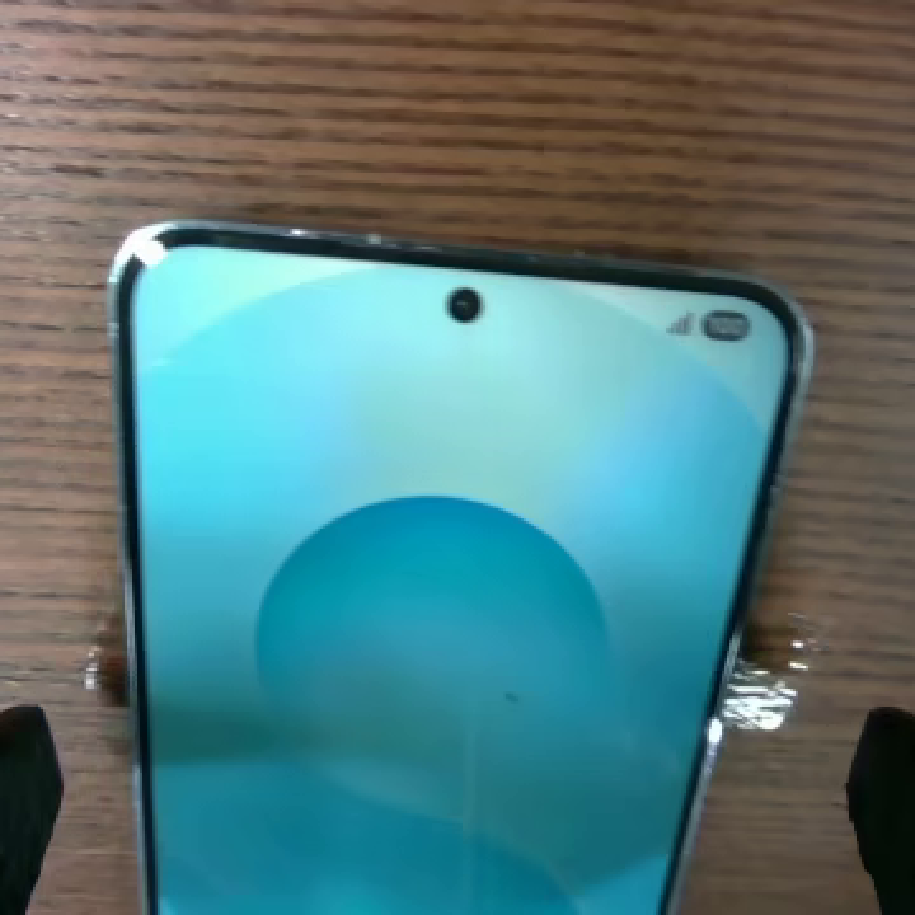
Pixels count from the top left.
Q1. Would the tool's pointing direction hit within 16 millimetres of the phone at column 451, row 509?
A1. Nope

